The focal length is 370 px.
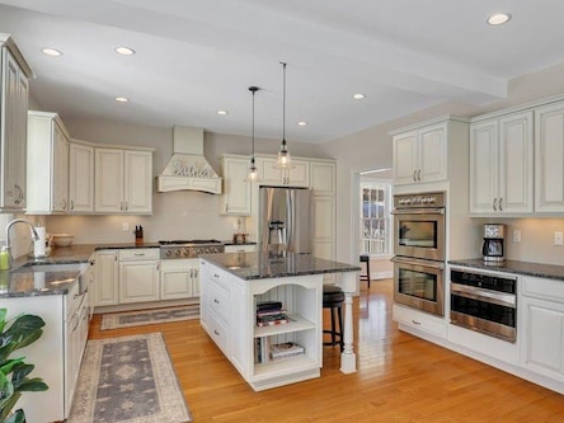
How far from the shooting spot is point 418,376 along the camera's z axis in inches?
119

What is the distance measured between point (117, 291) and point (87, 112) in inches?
96.3

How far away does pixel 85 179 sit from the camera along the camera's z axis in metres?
5.32

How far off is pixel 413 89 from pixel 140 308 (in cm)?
460

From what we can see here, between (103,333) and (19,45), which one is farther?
(103,333)

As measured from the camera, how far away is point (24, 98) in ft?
9.07

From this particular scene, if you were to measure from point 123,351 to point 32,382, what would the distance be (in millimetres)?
1835

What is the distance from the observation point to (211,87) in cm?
419

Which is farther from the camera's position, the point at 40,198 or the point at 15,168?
the point at 40,198

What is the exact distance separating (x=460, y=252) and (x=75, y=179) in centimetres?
484

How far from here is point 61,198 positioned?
456 centimetres

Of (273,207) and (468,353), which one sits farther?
(273,207)

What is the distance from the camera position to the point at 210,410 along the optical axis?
103 inches

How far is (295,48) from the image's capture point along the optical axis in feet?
9.01

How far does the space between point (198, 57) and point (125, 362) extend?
2.82 metres

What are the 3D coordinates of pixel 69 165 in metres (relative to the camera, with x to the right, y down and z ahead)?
(-2.68, -0.57, 5.09)

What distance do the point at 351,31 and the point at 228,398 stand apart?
9.49ft

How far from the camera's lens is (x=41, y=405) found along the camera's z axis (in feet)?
7.65

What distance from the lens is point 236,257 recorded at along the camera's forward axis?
3867 mm

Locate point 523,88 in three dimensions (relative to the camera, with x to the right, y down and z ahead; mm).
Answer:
(2330, -1184, 3411)

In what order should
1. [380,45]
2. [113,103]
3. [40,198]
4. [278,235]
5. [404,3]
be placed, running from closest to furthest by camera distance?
[404,3] → [380,45] → [40,198] → [113,103] → [278,235]

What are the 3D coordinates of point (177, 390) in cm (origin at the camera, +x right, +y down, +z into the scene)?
(-79, 138, 293)

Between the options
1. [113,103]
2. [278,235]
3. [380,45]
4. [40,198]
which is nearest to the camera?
[380,45]
